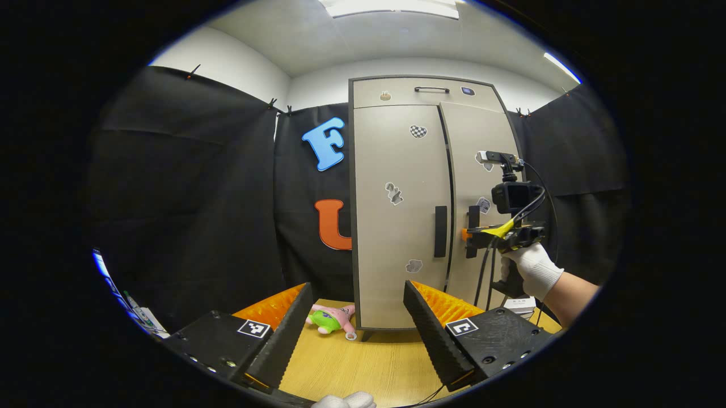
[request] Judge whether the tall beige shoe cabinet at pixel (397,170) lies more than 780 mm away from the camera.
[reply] No.
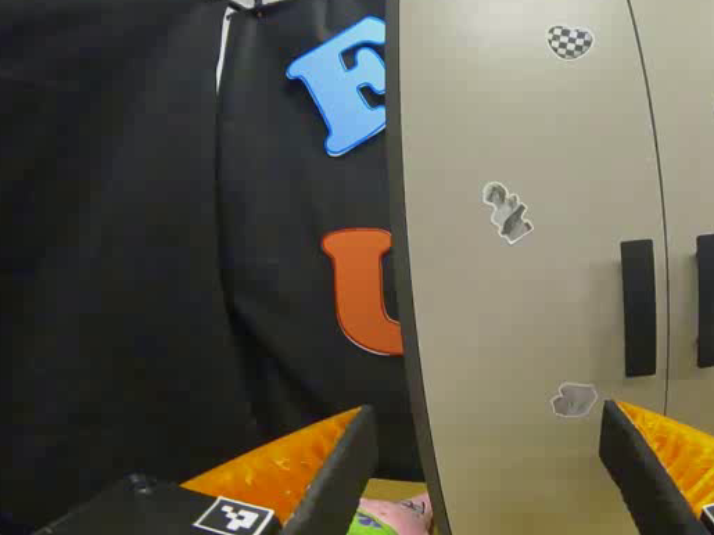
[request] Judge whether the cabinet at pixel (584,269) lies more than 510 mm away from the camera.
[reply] No.
